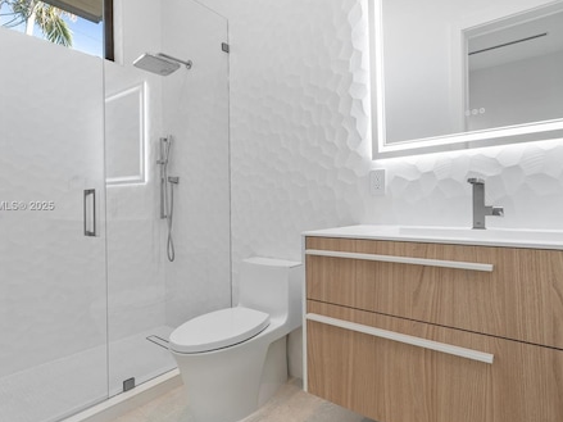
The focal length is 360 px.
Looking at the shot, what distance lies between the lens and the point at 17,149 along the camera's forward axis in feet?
6.60

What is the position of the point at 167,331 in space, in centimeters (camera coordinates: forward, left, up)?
(227, 69, -74)

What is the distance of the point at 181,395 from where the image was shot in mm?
1911

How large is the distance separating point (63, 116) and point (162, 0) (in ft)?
3.08

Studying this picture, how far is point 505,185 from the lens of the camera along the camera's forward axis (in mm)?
1338

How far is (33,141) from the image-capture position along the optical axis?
6.78ft

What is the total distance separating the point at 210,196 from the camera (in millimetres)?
2331

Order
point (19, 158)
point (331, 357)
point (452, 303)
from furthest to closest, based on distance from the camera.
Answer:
point (19, 158) → point (331, 357) → point (452, 303)

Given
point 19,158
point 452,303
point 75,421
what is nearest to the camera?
point 452,303

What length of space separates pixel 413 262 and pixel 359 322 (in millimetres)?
300

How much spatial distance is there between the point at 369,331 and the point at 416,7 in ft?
4.50

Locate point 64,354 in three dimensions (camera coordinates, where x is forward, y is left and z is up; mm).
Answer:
(2135, 1223, -814)

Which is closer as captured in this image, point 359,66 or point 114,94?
point 359,66

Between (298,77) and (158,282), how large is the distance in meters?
1.51

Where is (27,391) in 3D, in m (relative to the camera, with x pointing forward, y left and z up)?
(1.83, 1.22, -0.87)

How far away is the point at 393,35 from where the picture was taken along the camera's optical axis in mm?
1610

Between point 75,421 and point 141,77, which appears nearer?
point 75,421

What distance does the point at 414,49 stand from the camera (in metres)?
1.55

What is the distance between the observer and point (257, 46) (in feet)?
6.97

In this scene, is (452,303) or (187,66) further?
(187,66)

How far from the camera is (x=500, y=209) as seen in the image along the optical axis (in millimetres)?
1263

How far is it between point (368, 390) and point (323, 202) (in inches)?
35.8

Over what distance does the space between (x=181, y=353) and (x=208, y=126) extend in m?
1.37
